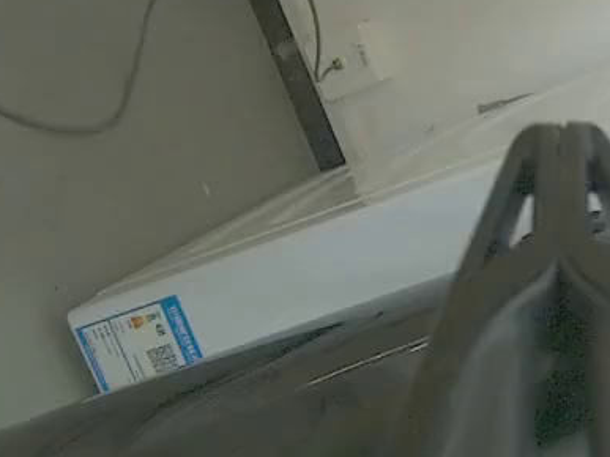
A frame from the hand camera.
What is the distance between the camera and pixel x=188, y=185 (cm)?
94.9
Is the camera more than 100 cm away from pixel x=10, y=367?
Nope.
What's the spatial distance between pixel x=10, y=367 and pixel x=208, y=126 (cm)?
35.9
whether pixel x=375, y=16 is farther from the viewer than pixel x=125, y=24
Yep.
Which sits closer to the camera, pixel x=131, y=325 or pixel x=382, y=3, in this frame?
pixel x=131, y=325
Depth reading at pixel x=208, y=126 (cm)?
100.2
